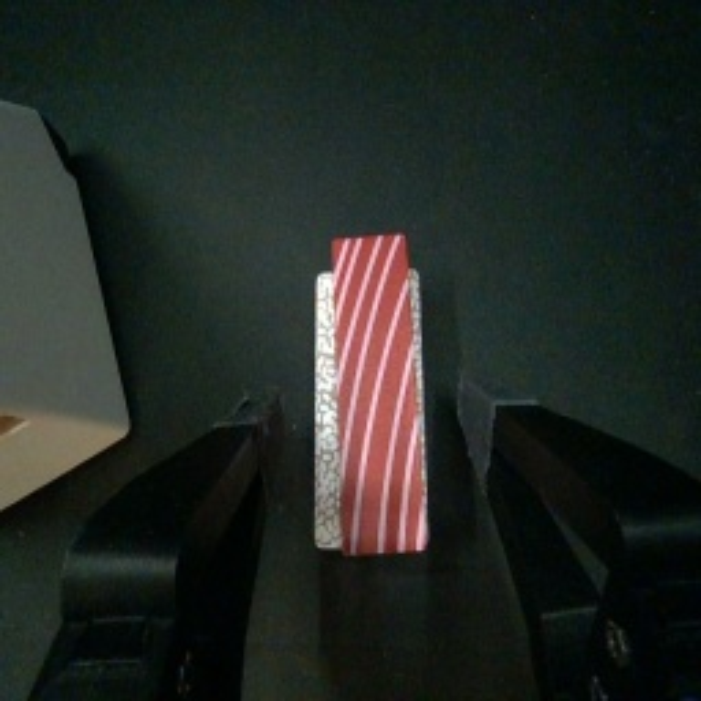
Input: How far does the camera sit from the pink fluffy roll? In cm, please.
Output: No pink fluffy roll visible.
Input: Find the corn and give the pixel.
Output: No corn in this image.
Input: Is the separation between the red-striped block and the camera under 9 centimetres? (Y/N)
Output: N.
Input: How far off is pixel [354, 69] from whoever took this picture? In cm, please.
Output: 17.9 centimetres.
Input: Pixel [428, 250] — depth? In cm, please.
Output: 16.2 centimetres.
